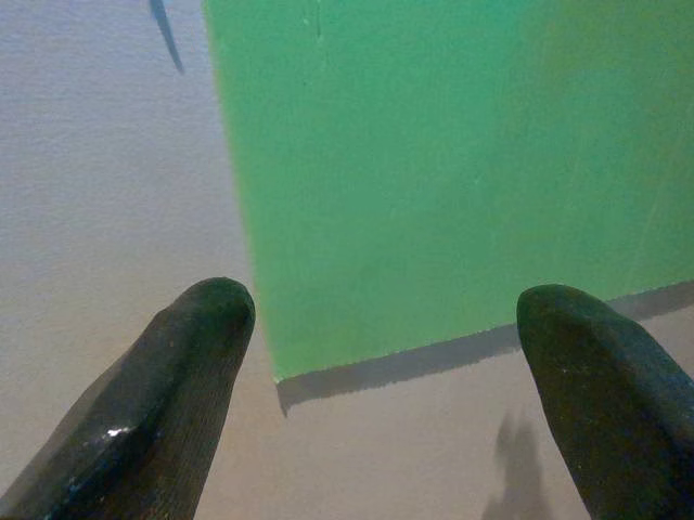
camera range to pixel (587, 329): 78 mm
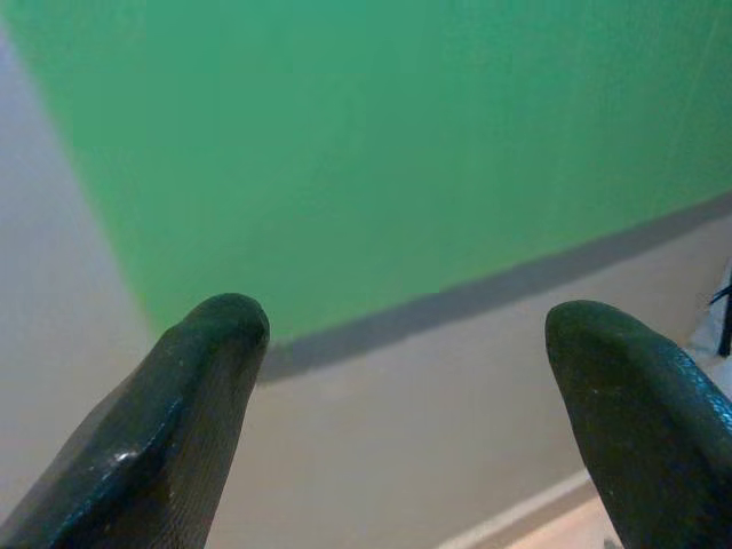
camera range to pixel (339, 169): 301 mm
